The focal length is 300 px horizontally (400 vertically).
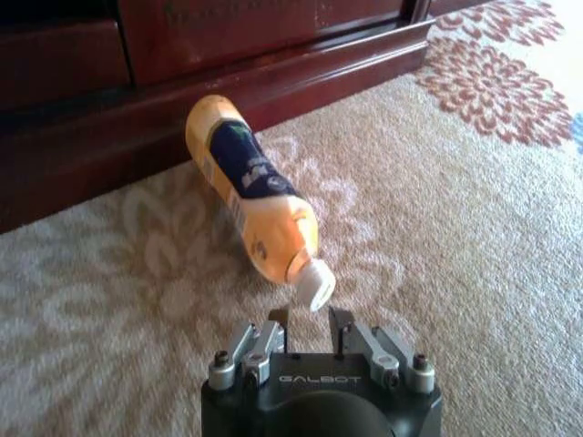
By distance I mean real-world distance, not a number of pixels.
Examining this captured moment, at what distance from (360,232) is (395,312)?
0.265ft

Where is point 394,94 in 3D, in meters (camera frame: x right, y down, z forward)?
(0.174, -0.168, 0.516)

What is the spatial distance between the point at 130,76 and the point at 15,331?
0.211 meters

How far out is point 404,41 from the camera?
1.770ft

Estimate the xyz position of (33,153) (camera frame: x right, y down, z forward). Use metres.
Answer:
(-0.253, -0.050, 0.284)

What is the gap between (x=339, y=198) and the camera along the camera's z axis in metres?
0.370

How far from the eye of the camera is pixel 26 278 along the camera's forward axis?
278 millimetres

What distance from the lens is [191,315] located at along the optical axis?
274mm

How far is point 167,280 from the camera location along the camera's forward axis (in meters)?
0.292

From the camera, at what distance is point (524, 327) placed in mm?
302

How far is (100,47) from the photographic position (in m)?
0.290

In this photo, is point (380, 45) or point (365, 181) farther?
point (380, 45)

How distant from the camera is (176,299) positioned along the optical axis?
282 millimetres

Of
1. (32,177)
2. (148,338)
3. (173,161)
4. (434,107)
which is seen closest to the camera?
(148,338)

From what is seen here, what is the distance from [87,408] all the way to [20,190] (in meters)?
0.185

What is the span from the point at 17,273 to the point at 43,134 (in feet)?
0.335

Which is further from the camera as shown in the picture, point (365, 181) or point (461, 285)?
point (365, 181)

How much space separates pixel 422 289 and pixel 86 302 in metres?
0.330

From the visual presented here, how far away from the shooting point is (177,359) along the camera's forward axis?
25.0cm

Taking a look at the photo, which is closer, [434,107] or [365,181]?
[365,181]

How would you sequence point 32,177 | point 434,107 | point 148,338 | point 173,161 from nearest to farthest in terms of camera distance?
point 148,338 → point 32,177 → point 173,161 → point 434,107

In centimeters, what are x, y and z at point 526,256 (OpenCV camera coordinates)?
(27.7, 3.0, 35.2)

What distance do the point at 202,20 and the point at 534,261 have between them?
442 mm
